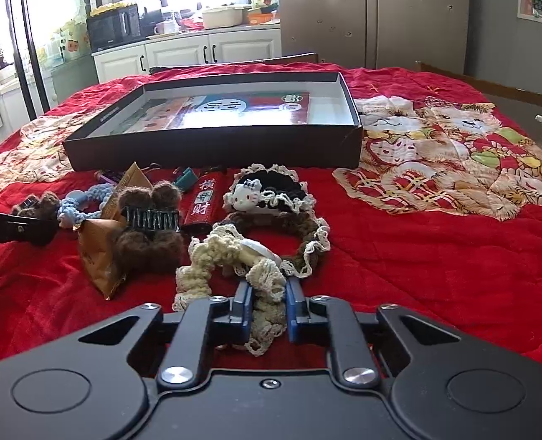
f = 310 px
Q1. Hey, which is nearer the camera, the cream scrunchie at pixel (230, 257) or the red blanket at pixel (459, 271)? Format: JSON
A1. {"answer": "cream scrunchie"}

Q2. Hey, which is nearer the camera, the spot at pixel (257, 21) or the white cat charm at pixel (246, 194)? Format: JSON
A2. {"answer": "white cat charm at pixel (246, 194)"}

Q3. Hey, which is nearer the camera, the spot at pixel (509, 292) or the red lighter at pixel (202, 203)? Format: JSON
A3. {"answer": "spot at pixel (509, 292)"}

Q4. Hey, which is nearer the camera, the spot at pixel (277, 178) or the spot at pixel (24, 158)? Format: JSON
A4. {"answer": "spot at pixel (277, 178)"}

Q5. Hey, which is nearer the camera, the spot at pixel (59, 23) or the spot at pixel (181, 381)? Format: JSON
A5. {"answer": "spot at pixel (181, 381)"}

